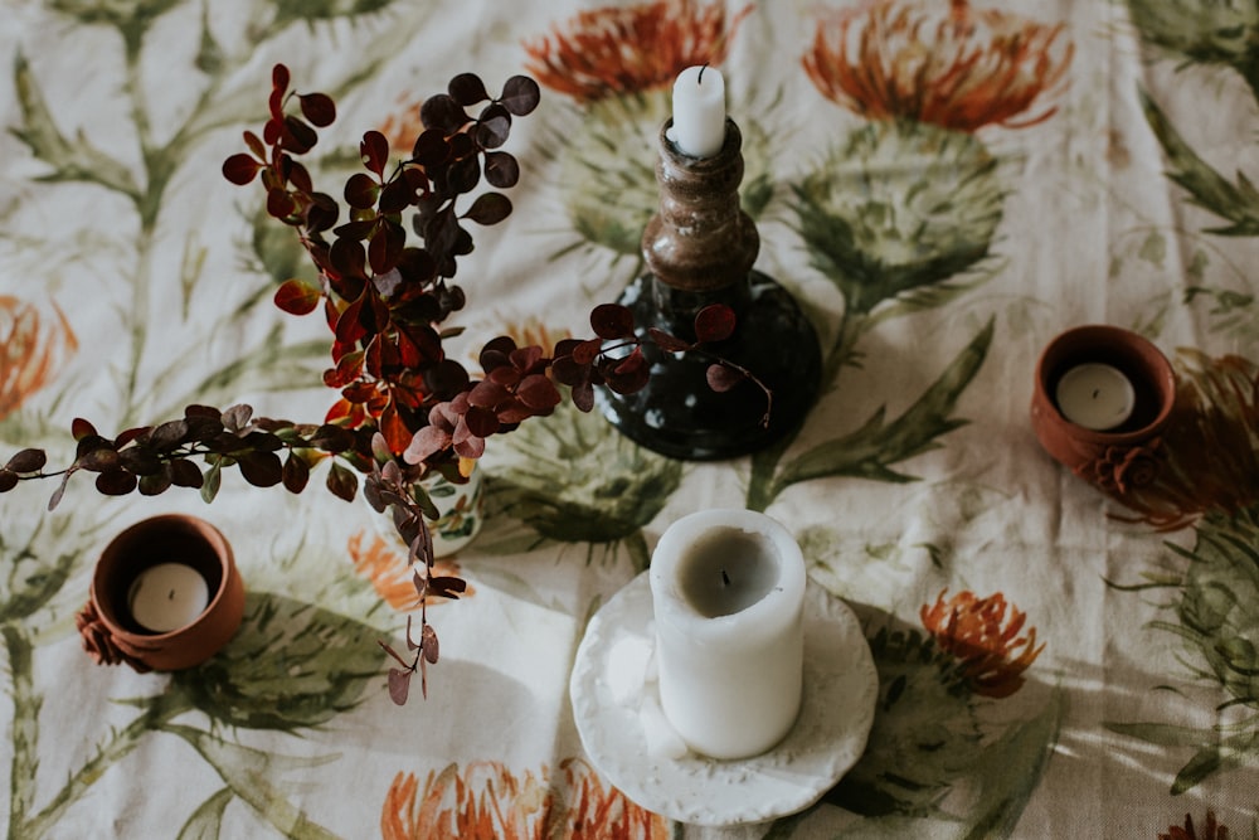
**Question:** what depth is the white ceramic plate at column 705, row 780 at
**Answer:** approx. 87.5 cm

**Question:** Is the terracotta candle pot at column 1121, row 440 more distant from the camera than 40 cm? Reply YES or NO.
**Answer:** YES

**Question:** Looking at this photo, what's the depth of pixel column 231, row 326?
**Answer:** approx. 103.6 cm

